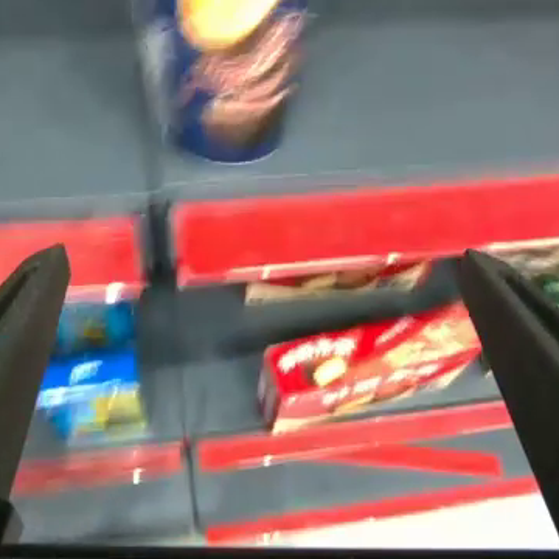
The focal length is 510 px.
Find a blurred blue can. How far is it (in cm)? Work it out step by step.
Pixel: (225, 78)
Opposite edges: (146, 81), (291, 81)
Size in the image = 291 - 146 = 145 px
Actual size ≈ 6.5 cm
Depth = focal length * actual size / size in the image = 510 * 6.5 / 145 = 22.9 cm
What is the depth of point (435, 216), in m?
0.259
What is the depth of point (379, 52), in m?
0.302
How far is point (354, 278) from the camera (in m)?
0.614
